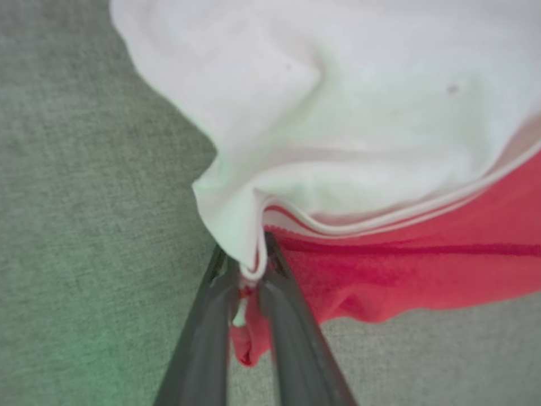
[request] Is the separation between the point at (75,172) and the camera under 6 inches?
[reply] yes
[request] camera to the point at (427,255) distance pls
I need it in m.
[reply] approximately 0.102 metres
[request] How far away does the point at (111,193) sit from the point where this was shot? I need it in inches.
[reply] approximately 2.8 inches
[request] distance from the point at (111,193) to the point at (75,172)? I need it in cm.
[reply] approximately 1.1 centimetres
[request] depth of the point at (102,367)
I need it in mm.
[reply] approximately 82 millimetres
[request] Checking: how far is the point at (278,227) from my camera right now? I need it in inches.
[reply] approximately 3.3 inches
